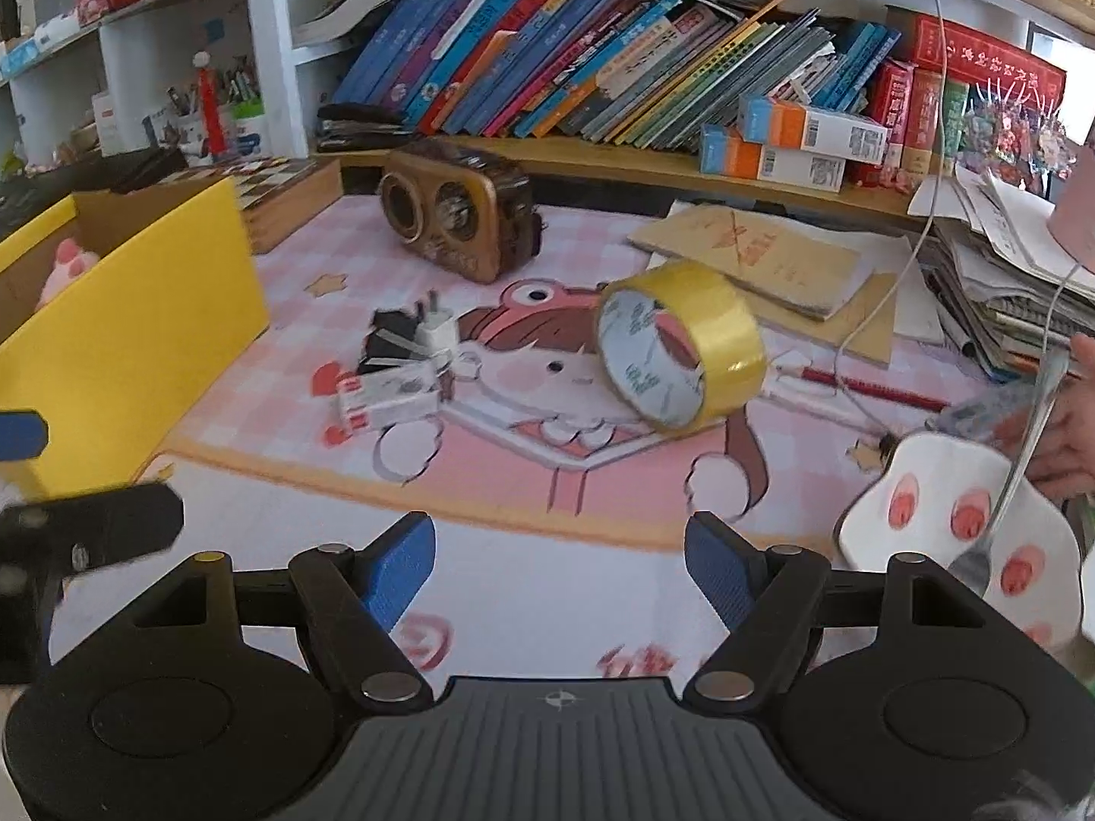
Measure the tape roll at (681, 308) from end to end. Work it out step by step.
Real span ≈ 8.0 cm
Opposite edges: (644, 273), (716, 418)
Span in pixels = sqrt((716 - 644)^2 + (418 - 273)^2) = 162 px
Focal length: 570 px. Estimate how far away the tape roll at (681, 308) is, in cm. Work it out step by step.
Depth = focal length * real span / span in pixels = 570 * 8.0 / 162 = 28.1 cm
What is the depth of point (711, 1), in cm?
46.0
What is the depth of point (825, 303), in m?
0.391
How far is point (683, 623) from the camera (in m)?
0.220
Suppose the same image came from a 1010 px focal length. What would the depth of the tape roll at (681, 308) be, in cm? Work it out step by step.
Depth = focal length * real span / span in pixels = 1010 * 8.0 / 162 = 49.9 cm
